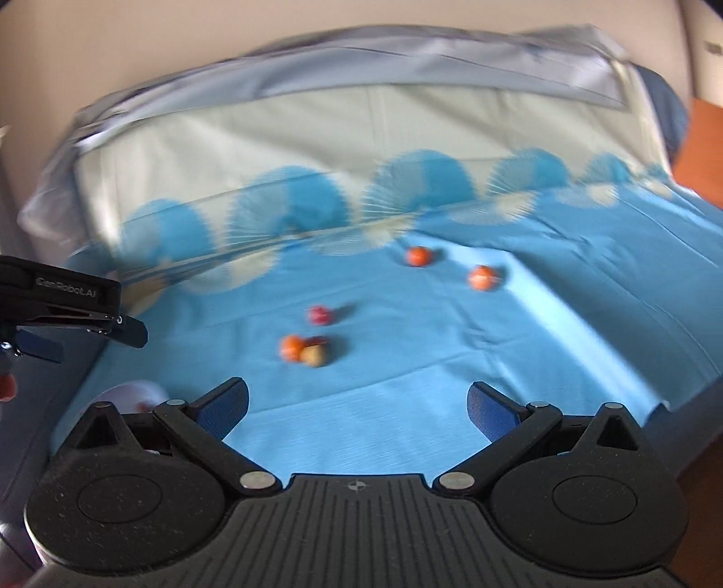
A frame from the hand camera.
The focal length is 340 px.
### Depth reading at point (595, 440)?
Around 6.2 centimetres.

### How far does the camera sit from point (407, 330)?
Around 45.1 centimetres.

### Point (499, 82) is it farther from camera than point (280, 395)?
Yes.

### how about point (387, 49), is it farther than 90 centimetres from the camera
No.

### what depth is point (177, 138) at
Around 59.0 centimetres.

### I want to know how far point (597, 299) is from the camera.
Around 41.7 centimetres.

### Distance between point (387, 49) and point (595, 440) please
Around 76.7 centimetres.

